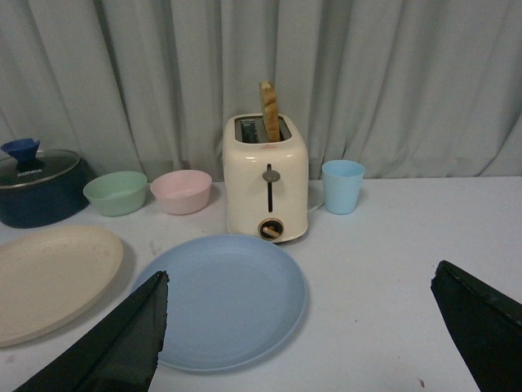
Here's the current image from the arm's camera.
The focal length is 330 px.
gripper needs to line up with the blue plate at column 238, row 289. which way should it move sideways, left or right?
[1] right
[2] left
[2]

To get to the blue plate at column 238, row 289, does the toaster at column 265, row 171 need to travel up or down in the frame?
[1] down
[2] up
[1]

